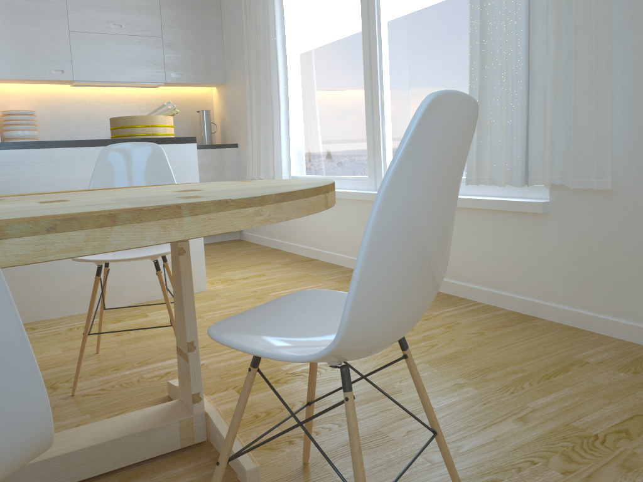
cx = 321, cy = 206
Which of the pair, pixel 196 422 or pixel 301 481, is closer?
pixel 301 481

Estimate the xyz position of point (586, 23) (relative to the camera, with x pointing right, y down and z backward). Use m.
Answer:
(1.04, -0.72, -2.18)

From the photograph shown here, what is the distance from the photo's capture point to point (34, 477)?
4.44 feet

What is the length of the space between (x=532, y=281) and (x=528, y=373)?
734 mm

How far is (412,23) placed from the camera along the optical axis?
3269mm

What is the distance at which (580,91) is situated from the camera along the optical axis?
2222mm

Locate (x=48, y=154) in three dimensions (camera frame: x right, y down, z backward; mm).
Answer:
(-1446, -274, -2939)

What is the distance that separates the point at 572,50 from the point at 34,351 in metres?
2.63

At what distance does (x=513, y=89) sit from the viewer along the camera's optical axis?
2446 mm

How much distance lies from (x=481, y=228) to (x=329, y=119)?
1693 mm

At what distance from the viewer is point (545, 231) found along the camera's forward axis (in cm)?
251

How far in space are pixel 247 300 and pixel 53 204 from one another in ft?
6.63

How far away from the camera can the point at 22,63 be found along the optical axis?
15.1 feet

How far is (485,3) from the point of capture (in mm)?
2568

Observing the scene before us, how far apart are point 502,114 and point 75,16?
391 cm

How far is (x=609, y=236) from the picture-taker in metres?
2.26

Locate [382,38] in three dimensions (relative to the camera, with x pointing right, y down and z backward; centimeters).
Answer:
(39, -106, -351)

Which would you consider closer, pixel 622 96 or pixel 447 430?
pixel 447 430

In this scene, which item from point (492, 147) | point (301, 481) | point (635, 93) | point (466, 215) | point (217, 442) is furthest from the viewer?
point (466, 215)

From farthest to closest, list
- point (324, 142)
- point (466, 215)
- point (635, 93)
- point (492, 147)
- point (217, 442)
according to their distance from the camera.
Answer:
point (324, 142) > point (466, 215) > point (492, 147) > point (635, 93) > point (217, 442)

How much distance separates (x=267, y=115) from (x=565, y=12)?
2.75 metres

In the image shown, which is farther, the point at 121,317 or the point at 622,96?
the point at 121,317

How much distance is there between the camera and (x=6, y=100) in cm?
489
